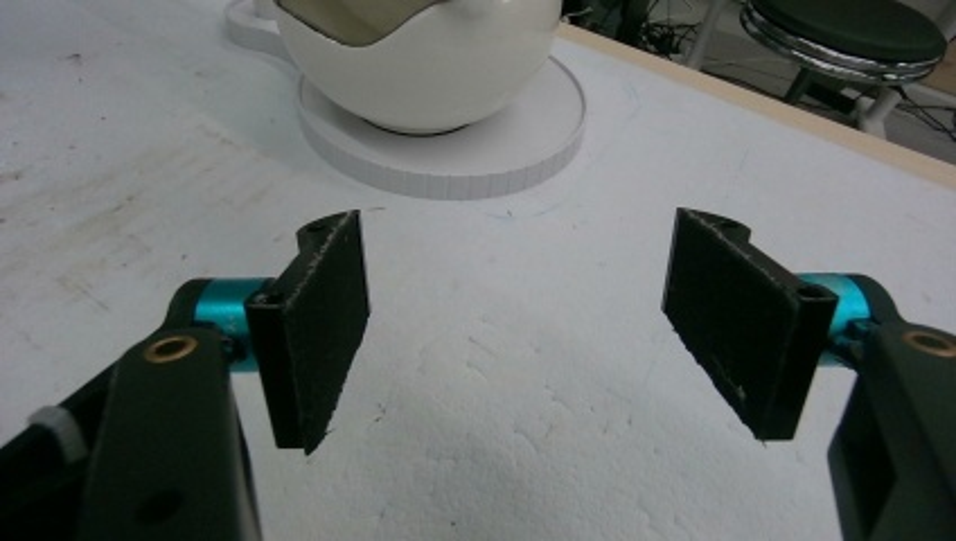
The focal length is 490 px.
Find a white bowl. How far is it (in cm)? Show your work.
Position in the image: (427, 80)
Endpoints: (298, 66), (540, 66)
Apparent span = 540 − 298 = 242 px
Actual span ≈ 11.0 cm
Distance from the camera = focal length × actual span / apparent span = 490 × 11.0 / 242 = 22.3 cm
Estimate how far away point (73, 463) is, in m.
0.063
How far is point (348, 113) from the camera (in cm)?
25.8
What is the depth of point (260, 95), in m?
0.285
